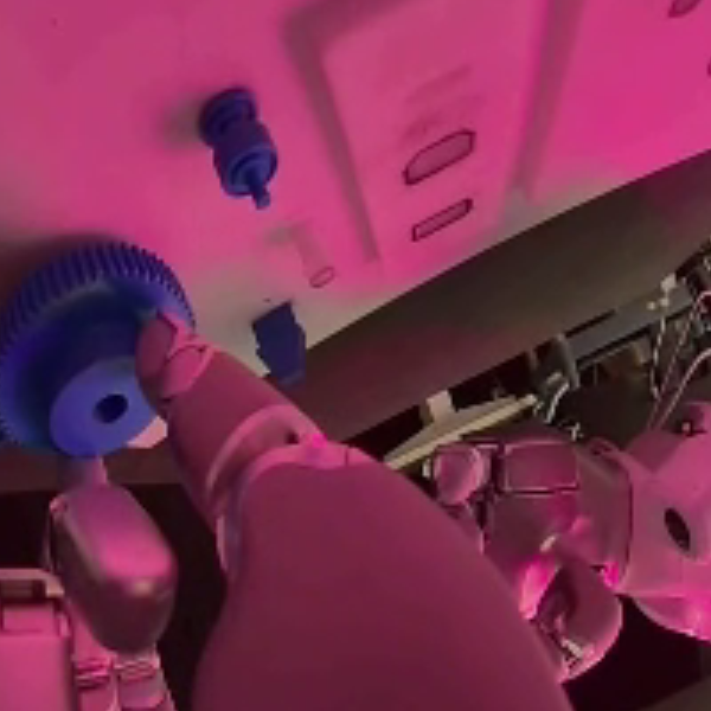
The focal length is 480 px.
> 30 cm — is the gear located at [83, 353] closer than that to the camera? Reply YES or NO.
YES.
> How far apart, point to point, are the spot at [55, 87] and the spot at [300, 72] (cm)? No need to be exact.
5 cm.
> Which is nearest the camera out of the spot at [453, 239] and the peg located at [236, 140]?
The peg located at [236, 140].
> Who's closer to the camera, the spot at [55, 87] or the spot at [392, 44]?
The spot at [55, 87].
> Give the depth of the spot at [552, 282] relative to the camera. Give it in cm. No need to be exact.
37 cm.
> Give the 3D distance separating the peg located at [236, 140] and the gear located at [83, 353]. Give it in cm. No need to be exact.
6 cm.
